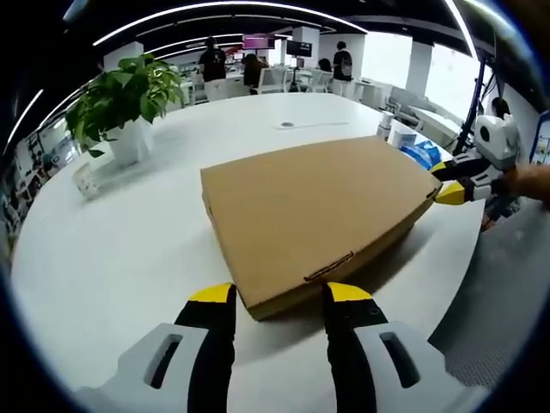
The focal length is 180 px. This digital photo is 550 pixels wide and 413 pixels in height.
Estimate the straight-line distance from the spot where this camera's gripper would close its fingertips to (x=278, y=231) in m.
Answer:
0.032

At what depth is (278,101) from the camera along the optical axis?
78.9 centimetres

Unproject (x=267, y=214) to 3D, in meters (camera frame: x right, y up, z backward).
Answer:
(-0.010, -0.007, -0.138)

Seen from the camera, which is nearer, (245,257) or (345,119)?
(245,257)

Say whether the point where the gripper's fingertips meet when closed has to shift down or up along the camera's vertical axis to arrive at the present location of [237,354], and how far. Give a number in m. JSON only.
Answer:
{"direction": "down", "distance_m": 0.098}

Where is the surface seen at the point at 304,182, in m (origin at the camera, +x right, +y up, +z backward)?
(0.021, 0.020, -0.166)

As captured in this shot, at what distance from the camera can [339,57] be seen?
237.9 centimetres

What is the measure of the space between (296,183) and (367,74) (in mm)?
5998

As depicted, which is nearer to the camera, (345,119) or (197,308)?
(197,308)

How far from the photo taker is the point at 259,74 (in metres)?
2.102

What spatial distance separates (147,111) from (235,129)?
11.02 inches

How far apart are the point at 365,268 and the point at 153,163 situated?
0.504 meters

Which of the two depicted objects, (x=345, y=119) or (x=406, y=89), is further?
(x=406, y=89)

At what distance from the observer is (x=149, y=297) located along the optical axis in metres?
0.159

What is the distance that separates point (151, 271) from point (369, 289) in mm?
278

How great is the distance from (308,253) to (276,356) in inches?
4.75

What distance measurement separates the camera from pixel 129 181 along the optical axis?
32.5 centimetres

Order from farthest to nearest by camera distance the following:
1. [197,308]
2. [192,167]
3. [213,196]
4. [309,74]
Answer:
1. [309,74]
2. [192,167]
3. [213,196]
4. [197,308]

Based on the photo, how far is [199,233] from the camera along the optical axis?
23.6cm

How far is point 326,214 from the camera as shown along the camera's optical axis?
0.139 meters

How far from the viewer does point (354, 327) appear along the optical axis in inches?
2.33

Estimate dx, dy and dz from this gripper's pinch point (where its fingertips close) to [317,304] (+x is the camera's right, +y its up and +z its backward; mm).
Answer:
(42, -57, -50)

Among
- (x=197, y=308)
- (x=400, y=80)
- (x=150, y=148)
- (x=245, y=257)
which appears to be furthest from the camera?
(x=400, y=80)

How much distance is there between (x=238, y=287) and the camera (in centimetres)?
9.9

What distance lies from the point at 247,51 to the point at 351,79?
2.065m

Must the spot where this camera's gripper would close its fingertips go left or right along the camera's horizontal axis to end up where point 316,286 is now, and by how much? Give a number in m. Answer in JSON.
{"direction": "right", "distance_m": 0.026}

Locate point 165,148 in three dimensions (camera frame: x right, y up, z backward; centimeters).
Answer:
(-33.8, 16.4, -43.4)
